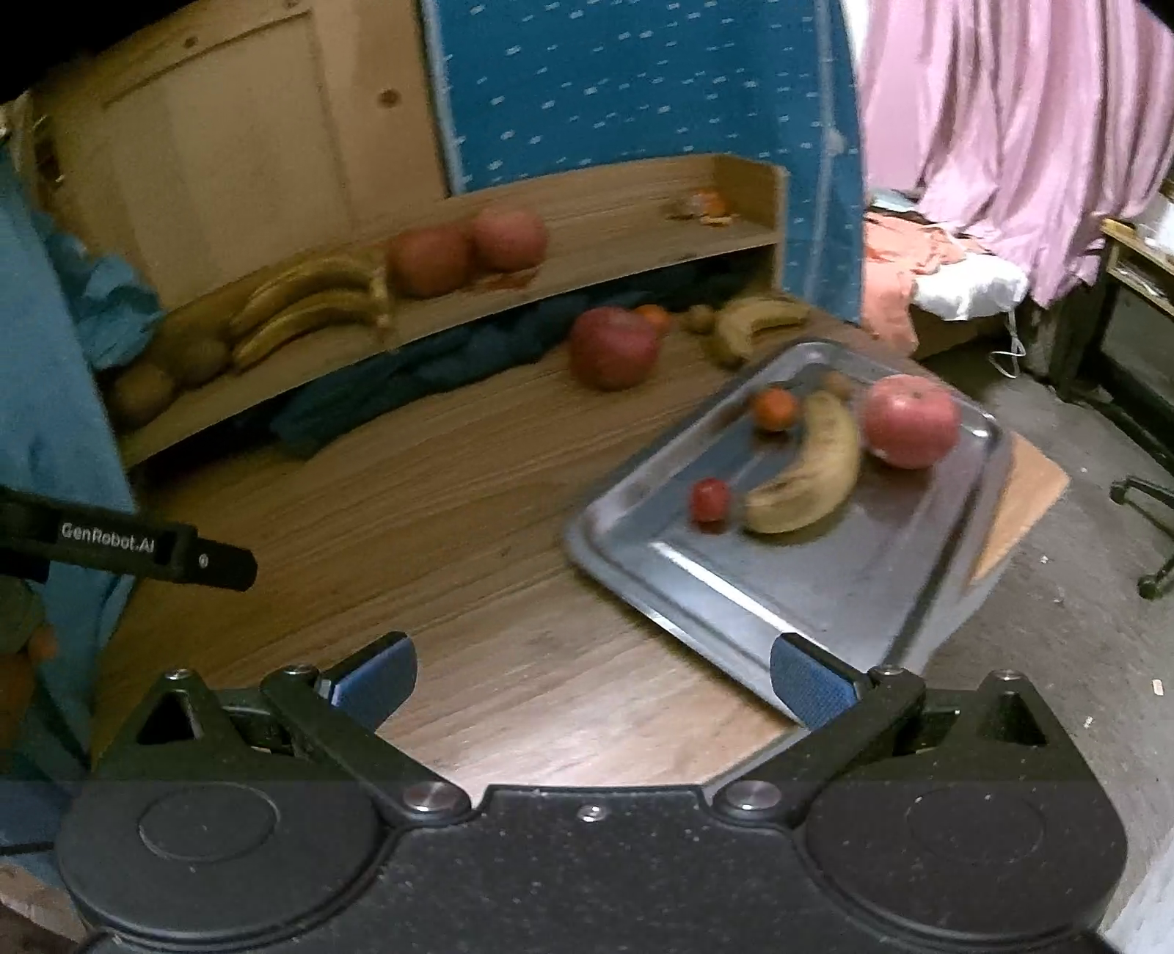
If the short banana were picked up and set down right beside the red apple @ (910, 420), would it have moved mostly toward the camera or away from the camera?
=> Toward the camera
To spot the small orange fruit @ (775, 408) near the beginning of an edge-to-edge sweep of the photo, should the sweep begin at the left or right edge?
=> Right
Picture this frame reflected across its horizontal center line. On which side of the red apple @ (910, 420), left or right, does the large dark-red apple @ (613, 346) land?
=> Left
Counting pixel columns from the left edge, does the red apple @ (910, 420) come before the middle column?
=> No
If a pan meant to centre the metal tray @ (821, 579) went the right way but far too far, which edge of the view would the metal tray @ (821, 579) drift toward, right or left?
=> Left
